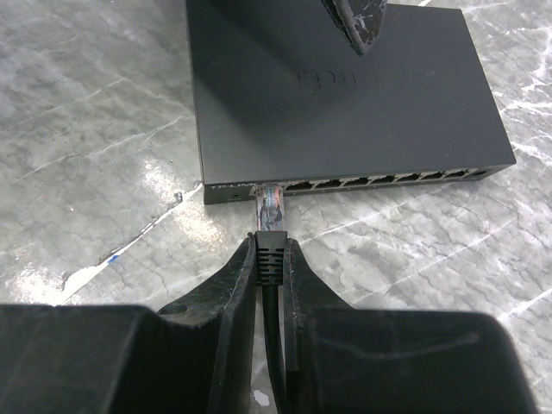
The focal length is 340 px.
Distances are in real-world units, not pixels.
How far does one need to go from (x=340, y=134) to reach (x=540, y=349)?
0.153m

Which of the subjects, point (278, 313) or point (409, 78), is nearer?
point (278, 313)

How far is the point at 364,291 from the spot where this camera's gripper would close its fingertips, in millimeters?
52

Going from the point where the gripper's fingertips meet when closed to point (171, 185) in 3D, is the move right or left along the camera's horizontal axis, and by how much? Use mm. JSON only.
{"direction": "left", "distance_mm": 46}

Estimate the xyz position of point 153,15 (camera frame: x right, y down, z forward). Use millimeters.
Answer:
(-69, -102, 181)

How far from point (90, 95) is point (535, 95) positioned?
275 mm

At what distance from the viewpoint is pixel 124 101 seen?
0.537 ft

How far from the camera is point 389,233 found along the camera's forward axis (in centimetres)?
17.4

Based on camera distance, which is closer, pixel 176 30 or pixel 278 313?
pixel 278 313

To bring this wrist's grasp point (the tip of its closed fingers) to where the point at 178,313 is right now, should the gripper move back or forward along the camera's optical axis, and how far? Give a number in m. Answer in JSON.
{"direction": "back", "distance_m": 0.077}

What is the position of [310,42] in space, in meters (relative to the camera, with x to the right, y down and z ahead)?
(0.014, -0.081, 0.168)

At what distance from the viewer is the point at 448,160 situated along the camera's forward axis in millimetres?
168

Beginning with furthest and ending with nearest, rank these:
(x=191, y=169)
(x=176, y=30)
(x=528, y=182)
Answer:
(x=528, y=182) > (x=176, y=30) > (x=191, y=169)

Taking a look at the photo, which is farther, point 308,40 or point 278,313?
point 308,40

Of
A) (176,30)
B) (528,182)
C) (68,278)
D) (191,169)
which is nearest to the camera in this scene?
(68,278)

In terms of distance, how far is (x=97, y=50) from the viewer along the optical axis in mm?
168

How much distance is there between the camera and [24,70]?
0.157 m

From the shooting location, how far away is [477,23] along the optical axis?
238 mm

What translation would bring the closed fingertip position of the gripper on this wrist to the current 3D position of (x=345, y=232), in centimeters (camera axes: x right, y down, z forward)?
(3.7, -0.5, 2.0)

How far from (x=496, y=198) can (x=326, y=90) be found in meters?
0.121

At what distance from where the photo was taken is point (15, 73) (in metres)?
0.156

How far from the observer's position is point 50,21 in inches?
6.58

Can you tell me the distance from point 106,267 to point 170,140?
0.065 meters

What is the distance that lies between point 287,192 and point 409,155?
2.41 inches

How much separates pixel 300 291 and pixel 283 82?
0.108 m

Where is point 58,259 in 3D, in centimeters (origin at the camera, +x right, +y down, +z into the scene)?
(-9.2, 2.2, 13.8)

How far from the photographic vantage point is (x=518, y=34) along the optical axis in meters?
0.245
